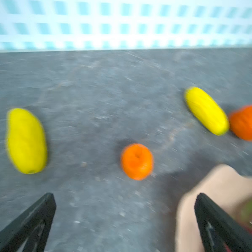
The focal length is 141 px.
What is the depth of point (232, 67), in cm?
47.7
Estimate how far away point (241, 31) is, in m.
0.536
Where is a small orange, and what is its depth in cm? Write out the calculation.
Position in the image: (136, 161)
Edges: (126, 147), (148, 175)
Size in pixels = sqrt((148 - 126)^2 + (175 - 147)^2) = 36 px
Real size ≈ 6.3 cm
Distance = focal length * real size / size in pixels = 141 * 6.3 / 36 = 24.7 cm
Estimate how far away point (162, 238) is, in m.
0.237
